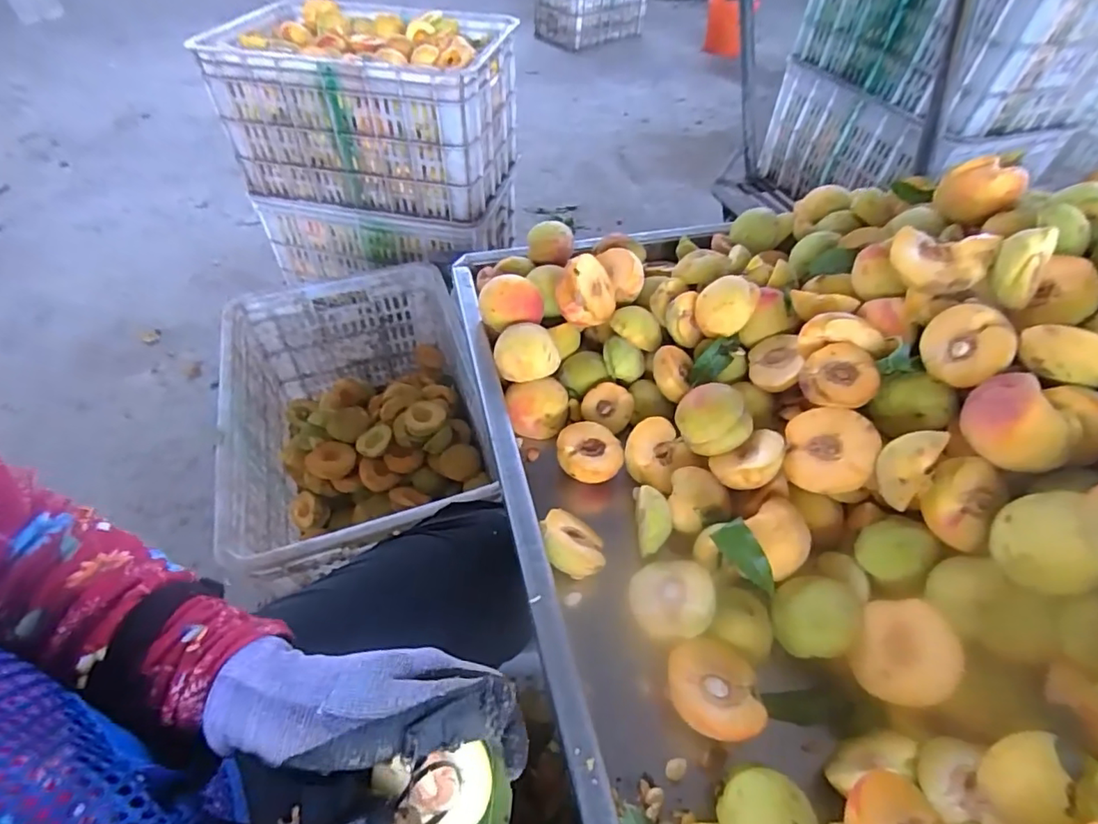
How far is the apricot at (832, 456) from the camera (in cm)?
45.8
